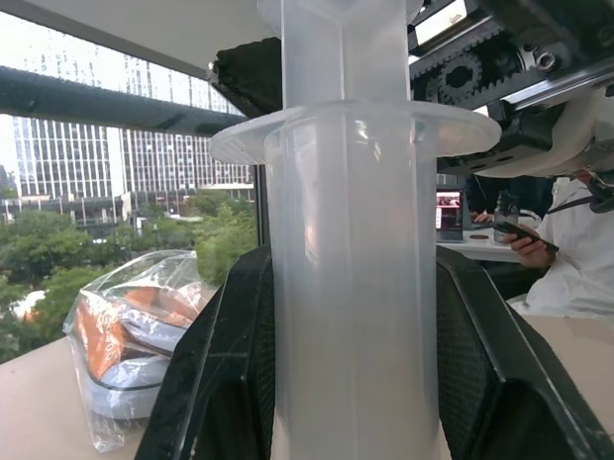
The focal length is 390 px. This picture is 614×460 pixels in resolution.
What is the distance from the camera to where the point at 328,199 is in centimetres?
7.2

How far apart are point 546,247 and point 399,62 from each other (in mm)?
1047

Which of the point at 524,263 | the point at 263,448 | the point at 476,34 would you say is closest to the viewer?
the point at 263,448

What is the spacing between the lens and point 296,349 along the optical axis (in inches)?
3.04

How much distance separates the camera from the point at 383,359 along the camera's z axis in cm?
7.3

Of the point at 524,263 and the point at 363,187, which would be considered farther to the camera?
the point at 524,263

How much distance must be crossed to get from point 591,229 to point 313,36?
1097 millimetres

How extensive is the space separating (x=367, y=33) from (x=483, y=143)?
0.035 m

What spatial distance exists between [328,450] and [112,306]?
0.313 metres

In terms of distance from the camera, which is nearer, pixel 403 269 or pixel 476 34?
pixel 403 269

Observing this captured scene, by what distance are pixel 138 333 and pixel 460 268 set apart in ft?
0.975

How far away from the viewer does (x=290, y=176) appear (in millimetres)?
76

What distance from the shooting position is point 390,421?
75mm

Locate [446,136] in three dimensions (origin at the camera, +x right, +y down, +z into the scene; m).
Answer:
(0.029, -0.019, 0.080)

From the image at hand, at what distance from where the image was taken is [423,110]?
71mm

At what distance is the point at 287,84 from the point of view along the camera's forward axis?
3.31 inches

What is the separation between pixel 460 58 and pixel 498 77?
1.3 cm

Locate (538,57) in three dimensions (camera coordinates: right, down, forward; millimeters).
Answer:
(59, -44, 99)

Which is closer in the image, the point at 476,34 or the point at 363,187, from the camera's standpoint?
the point at 363,187

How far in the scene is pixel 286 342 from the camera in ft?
0.258

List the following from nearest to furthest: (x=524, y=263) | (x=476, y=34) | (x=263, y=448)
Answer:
(x=263, y=448) < (x=476, y=34) < (x=524, y=263)

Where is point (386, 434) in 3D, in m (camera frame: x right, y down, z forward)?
(0.015, 0.040, 0.075)

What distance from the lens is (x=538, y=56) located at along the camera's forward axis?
0.322 ft
